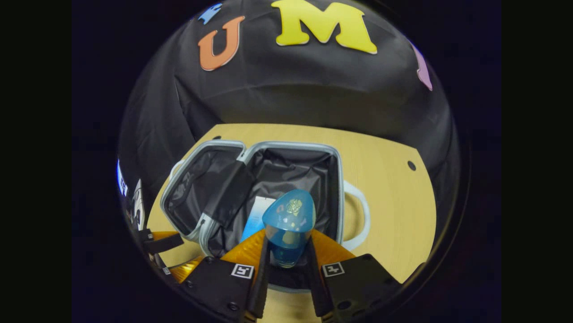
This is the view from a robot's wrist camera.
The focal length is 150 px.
Operator: What's the distance to the point at 212,159 from the camera position?
Robot: 39.1cm.
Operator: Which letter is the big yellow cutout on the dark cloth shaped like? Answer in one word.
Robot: M
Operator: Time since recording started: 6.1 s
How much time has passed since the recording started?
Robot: 6.1 seconds have passed since the recording started.
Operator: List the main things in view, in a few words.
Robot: Gripper, blue container, open suitcase, table, colourful letters, dark cloth
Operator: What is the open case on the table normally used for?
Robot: It is normally used for carrying clothes and belongings when travelling.
